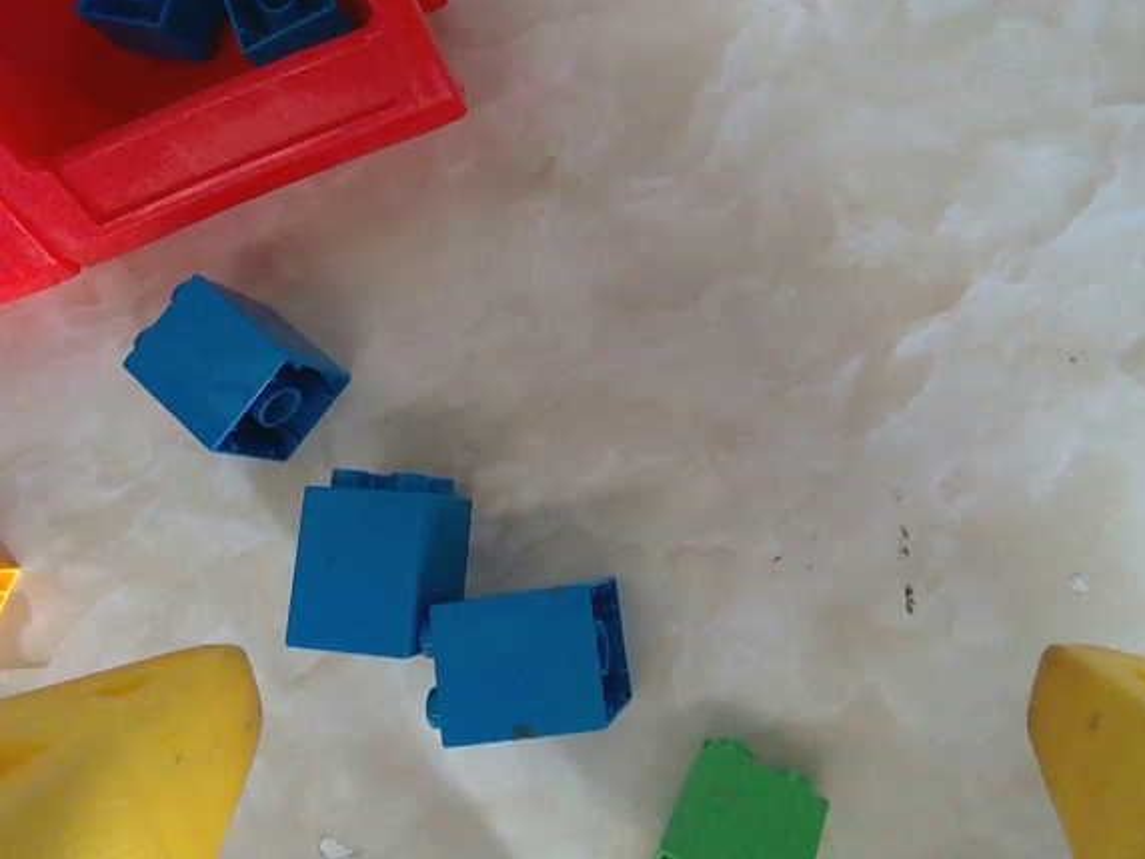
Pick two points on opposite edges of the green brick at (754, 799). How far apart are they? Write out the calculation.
Real size ≈ 3.4 cm
Edge pixels: (677, 799), (825, 799)
Size in the image = 825 - 677 = 148 px
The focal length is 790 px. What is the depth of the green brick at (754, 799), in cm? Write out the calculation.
Depth = focal length * real size / size in the image = 790 * 3.4 / 148 = 18.1 cm
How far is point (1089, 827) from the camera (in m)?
0.083
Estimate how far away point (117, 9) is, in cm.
24.2
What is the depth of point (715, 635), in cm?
20.1
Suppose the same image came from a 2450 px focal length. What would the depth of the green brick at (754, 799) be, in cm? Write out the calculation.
Depth = focal length * real size / size in the image = 2450 * 3.4 / 148 = 56.3 cm
